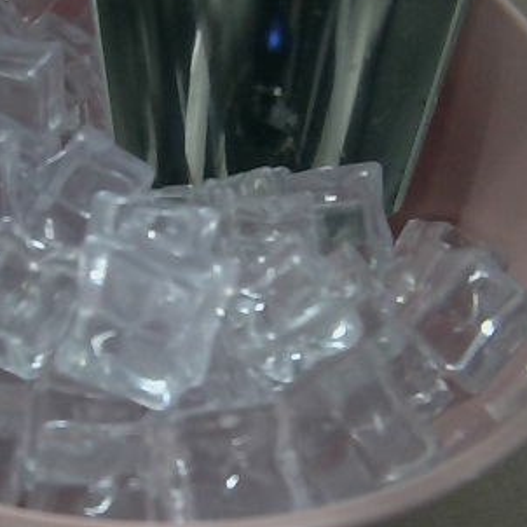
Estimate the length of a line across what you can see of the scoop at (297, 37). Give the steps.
Real size ≈ 8.7 cm
Endpoints: (100, 37), (456, 37)
Size in pixels = 456 − 100 = 356 px
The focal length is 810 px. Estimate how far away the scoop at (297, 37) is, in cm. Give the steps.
Distance from the camera = focal length × real size / size in pixels = 810 × 8.7 / 356 = 19.8 cm
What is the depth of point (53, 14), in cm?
21.9
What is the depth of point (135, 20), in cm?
20.3
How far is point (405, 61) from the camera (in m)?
0.198
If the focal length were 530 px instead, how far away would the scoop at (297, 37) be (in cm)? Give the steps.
Distance from the camera = focal length × real size / size in pixels = 530 × 8.7 / 356 = 13.0 cm
